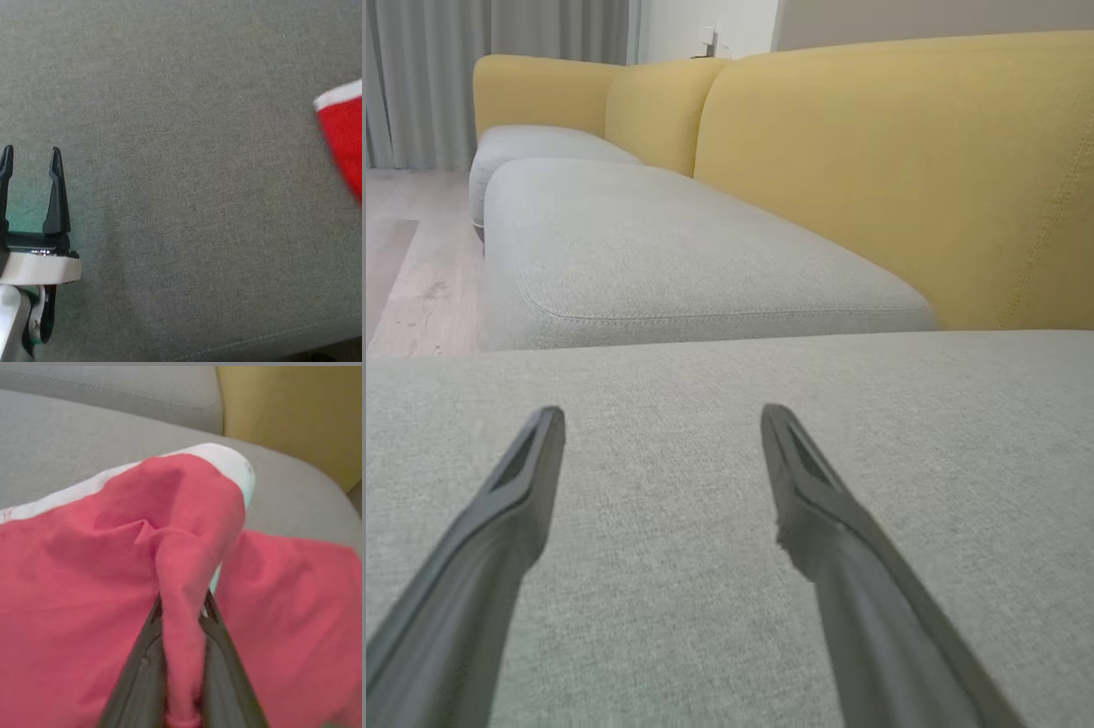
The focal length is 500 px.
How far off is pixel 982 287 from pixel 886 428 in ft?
1.674

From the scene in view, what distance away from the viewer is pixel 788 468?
0.292ft

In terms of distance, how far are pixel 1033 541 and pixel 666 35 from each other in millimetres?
2927

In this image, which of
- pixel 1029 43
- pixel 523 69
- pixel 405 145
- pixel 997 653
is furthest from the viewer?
pixel 405 145

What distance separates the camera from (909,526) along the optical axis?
209mm

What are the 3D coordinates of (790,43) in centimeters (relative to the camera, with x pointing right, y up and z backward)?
(18.7, 101.6, -162.8)

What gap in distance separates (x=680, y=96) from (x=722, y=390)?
1.548 m

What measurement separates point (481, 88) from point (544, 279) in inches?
98.54

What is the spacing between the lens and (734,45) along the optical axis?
192.1 cm

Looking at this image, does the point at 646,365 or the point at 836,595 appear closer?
the point at 836,595

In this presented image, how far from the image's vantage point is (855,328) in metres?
0.619

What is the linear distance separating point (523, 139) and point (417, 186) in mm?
1158

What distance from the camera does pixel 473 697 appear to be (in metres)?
0.055

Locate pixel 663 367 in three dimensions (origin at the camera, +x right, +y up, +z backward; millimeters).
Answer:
(-43, -2, -314)

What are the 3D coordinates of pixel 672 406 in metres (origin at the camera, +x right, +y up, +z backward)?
(-0.031, -0.023, -0.267)

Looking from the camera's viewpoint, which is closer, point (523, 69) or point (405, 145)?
point (523, 69)

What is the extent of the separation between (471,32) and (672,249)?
10.318 ft

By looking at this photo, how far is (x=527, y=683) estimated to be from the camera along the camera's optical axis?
0.126m

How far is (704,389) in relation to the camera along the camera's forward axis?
291mm

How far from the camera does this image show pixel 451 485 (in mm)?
186

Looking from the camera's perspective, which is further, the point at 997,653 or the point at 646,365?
the point at 646,365

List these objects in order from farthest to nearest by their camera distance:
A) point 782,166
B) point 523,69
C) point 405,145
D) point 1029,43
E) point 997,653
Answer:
point 405,145 > point 523,69 > point 782,166 > point 1029,43 > point 997,653

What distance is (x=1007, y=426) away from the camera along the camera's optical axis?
11.81 inches
